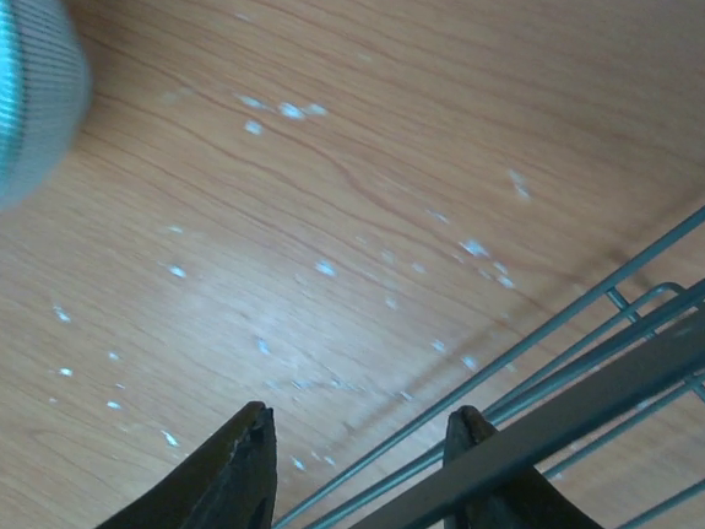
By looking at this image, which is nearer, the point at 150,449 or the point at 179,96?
the point at 179,96

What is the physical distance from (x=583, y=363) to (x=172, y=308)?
16.7 centimetres

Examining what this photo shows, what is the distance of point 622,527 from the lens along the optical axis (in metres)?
0.18

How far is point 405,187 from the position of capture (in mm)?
170

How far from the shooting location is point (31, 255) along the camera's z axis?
0.23 m

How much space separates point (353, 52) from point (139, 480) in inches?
8.97

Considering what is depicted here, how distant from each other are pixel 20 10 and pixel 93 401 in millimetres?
180

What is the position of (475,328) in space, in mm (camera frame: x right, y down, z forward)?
(45, 23, 176)

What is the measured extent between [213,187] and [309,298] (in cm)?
5.9

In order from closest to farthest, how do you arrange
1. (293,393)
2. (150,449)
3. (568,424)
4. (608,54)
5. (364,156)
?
(568,424), (608,54), (364,156), (293,393), (150,449)

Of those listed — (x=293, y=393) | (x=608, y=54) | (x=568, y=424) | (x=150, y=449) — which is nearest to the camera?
(x=568, y=424)

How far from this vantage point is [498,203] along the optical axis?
0.16m

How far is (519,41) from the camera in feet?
0.49

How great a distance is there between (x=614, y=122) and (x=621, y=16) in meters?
0.03

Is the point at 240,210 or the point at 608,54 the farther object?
the point at 240,210

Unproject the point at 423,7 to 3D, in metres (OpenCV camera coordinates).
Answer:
(0.023, -0.084, 0.154)

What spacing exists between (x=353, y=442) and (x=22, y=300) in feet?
0.58

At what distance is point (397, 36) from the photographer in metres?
0.16

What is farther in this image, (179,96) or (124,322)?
(124,322)

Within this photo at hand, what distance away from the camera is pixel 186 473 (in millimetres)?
65

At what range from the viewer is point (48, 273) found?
8.94 inches

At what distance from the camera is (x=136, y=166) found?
0.652 ft

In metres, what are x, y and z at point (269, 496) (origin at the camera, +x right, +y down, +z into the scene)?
(-0.017, 0.046, 0.096)
